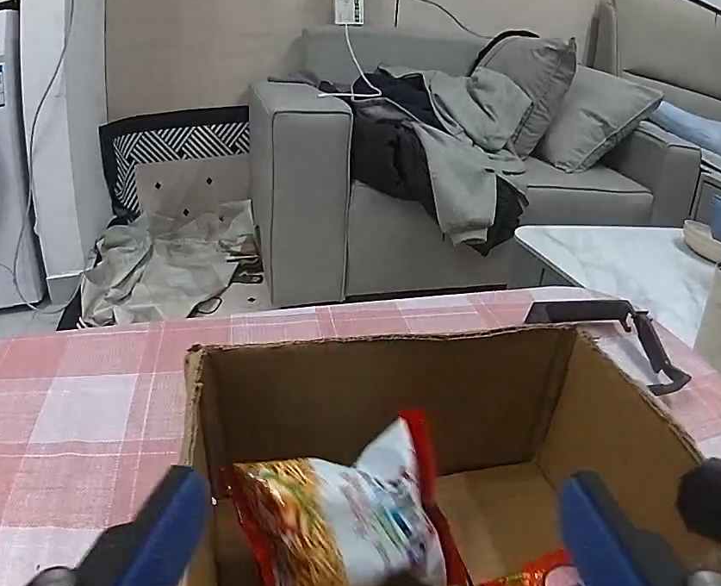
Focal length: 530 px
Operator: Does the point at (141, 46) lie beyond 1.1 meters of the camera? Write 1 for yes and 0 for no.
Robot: 1
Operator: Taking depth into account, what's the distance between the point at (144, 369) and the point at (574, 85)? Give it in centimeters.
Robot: 203.2 centimeters.
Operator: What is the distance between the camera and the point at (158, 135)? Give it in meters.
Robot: 2.123 meters.
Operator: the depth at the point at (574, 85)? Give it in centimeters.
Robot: 193.9 centimeters.
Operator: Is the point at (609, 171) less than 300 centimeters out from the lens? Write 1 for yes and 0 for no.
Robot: 1
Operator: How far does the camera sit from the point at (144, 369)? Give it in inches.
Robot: 19.5 inches.
